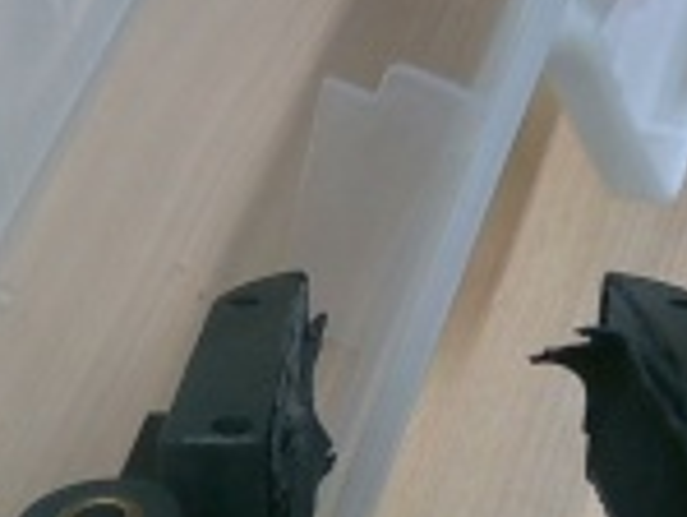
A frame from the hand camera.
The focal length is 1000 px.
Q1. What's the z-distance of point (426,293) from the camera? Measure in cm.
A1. Maybe 12.6 centimeters.

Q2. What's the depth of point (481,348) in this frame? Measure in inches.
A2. The camera is 8.5 inches from point (481,348).

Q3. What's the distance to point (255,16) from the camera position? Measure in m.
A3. About 0.238 meters from the camera.

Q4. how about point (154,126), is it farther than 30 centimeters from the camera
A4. Nope

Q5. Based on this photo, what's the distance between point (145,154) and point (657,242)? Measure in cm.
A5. Roughly 11.7 centimeters in a straight line.

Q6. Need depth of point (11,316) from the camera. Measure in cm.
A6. 20.6 centimeters from the camera.

